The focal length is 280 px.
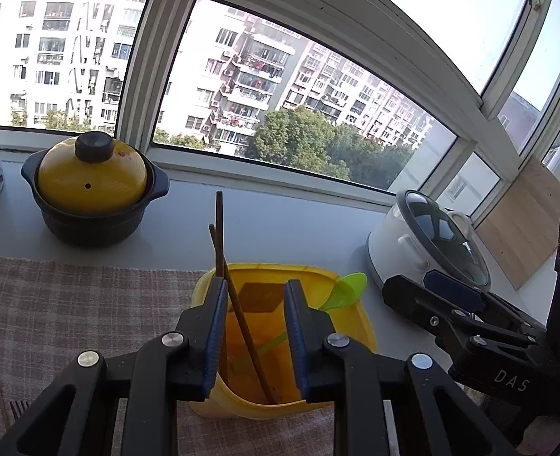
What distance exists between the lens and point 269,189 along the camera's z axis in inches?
22.89

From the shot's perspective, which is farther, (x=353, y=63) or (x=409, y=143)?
(x=409, y=143)

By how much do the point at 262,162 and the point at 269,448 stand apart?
524mm

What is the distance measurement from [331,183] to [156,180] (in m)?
0.47

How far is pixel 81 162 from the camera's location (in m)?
0.25

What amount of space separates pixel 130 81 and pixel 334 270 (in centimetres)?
46.2

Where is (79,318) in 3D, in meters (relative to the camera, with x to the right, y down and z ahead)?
(-0.210, 0.100, 0.230)

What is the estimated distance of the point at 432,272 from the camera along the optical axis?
0.21 meters

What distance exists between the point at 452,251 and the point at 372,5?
434 mm

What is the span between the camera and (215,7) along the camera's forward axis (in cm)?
32.0

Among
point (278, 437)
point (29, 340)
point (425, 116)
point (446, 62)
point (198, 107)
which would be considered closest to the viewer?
point (29, 340)

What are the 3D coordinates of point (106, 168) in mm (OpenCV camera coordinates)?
(-194, -65, 266)

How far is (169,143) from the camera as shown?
0.48 m

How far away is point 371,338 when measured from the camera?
8.46 inches

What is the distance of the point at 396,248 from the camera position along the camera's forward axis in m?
0.44

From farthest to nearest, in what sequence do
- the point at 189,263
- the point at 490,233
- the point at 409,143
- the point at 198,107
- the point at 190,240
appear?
the point at 490,233 → the point at 409,143 → the point at 198,107 → the point at 190,240 → the point at 189,263

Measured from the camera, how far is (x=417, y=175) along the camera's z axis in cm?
83.5

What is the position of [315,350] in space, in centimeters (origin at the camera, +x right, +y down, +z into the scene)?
(1.1, 3.6, 7.7)

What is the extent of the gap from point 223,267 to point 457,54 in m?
0.78

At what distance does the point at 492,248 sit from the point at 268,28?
145.7 cm

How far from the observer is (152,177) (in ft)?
1.07

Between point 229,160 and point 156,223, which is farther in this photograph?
point 229,160

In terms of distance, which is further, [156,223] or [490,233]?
[490,233]
